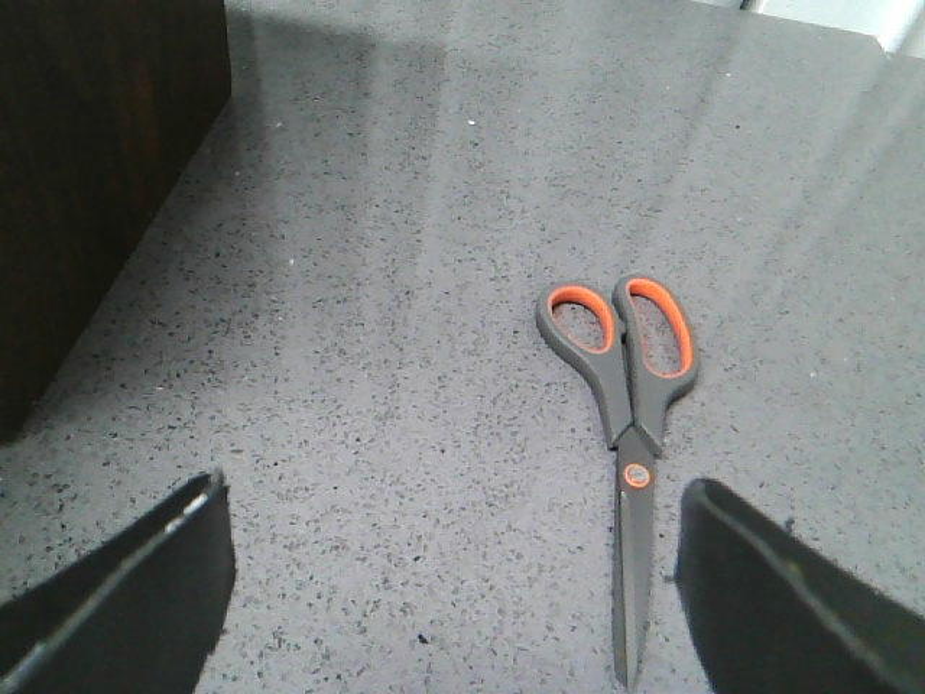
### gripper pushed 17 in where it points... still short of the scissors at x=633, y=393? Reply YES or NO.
NO.

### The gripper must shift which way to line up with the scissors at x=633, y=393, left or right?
Pretty sure it's right.

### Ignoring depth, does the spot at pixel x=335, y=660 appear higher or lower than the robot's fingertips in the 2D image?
In the 2D image, the spot at pixel x=335, y=660 appears lower than the robot's fingertips.

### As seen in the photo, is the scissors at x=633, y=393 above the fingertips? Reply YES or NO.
YES.

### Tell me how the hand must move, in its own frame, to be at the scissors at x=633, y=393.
Shift 3.0 in right, 2.7 in down and 7.4 in forward.

